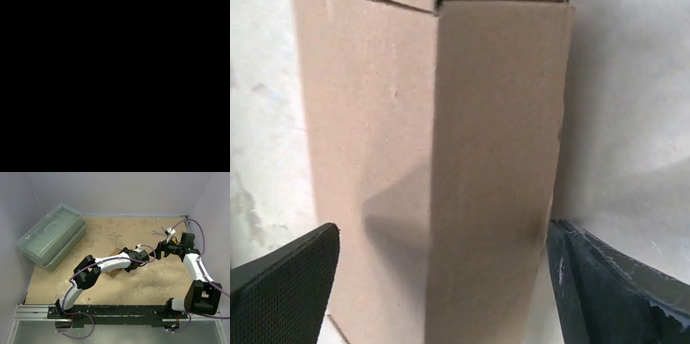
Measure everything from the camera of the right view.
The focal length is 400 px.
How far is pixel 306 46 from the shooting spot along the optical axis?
15.6cm

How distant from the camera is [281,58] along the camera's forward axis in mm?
257

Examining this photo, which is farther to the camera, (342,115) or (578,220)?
(578,220)

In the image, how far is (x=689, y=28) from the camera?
12.0cm

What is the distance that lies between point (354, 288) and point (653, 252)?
0.413 feet

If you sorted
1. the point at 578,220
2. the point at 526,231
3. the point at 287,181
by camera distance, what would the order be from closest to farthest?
the point at 526,231 < the point at 578,220 < the point at 287,181

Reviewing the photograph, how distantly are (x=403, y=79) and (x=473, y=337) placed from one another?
0.101 metres

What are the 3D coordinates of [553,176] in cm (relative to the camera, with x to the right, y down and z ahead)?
(3.3, 0.1, 14.2)

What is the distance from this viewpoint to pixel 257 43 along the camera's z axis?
0.267 m

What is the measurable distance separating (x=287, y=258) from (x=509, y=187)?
2.69 inches

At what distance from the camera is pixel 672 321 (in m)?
0.071

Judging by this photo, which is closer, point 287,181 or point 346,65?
point 346,65

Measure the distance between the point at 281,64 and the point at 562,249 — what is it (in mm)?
213

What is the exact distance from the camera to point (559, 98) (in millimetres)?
128

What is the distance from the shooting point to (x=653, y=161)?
142 mm

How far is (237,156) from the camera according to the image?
34.9 centimetres

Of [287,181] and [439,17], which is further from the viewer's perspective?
[287,181]

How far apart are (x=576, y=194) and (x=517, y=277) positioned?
42 millimetres

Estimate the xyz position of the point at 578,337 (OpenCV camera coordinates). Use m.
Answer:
(0.038, 0.054, 0.131)

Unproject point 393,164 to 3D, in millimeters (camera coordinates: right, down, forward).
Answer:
(-20, -2, 125)

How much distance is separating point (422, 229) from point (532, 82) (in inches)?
2.14

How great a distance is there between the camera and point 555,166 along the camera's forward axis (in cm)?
14.1

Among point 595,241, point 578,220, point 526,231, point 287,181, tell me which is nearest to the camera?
point 595,241
